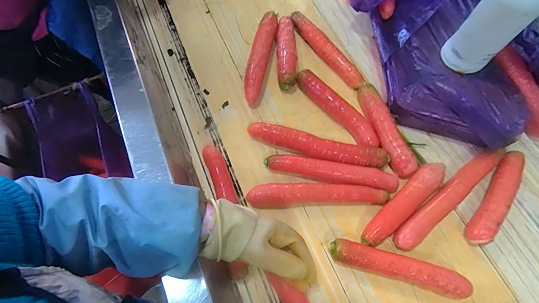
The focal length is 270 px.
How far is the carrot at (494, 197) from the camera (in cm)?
46.5
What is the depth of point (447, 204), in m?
0.46
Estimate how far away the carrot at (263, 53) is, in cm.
59.8
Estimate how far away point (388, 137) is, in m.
0.50
